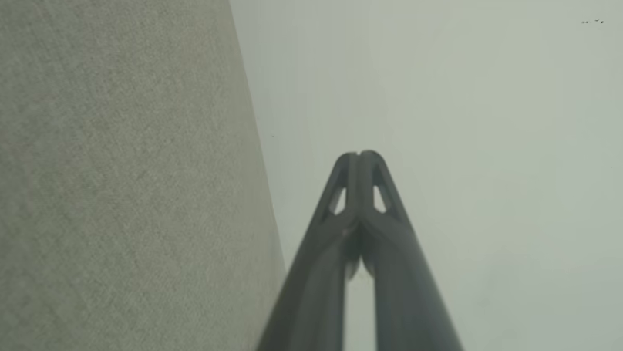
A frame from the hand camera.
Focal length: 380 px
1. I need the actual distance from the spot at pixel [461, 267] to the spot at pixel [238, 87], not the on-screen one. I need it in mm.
Just about 730 mm.
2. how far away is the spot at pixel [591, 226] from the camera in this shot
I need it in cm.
Approximately 77.1 cm.
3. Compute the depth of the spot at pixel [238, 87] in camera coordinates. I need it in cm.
I'd say 41.4 cm.
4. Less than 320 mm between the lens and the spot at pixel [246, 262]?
No
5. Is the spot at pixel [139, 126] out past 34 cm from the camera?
No
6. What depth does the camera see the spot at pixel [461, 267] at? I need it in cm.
Roughly 90.1 cm.
